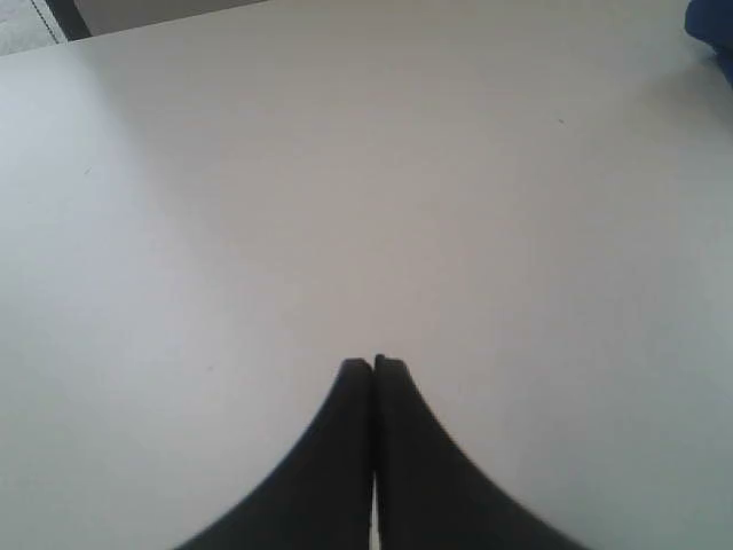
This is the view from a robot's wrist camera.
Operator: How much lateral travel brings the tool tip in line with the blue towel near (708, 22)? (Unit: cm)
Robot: Maybe 22.9 cm right.
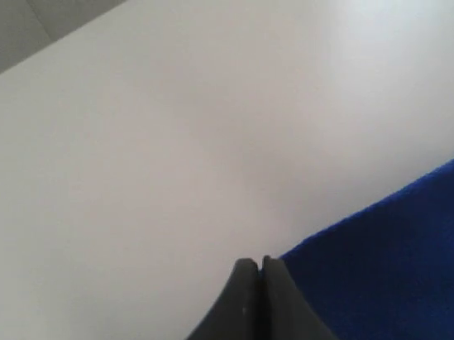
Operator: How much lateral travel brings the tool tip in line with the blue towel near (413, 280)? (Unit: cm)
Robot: Maybe 6.1 cm right.
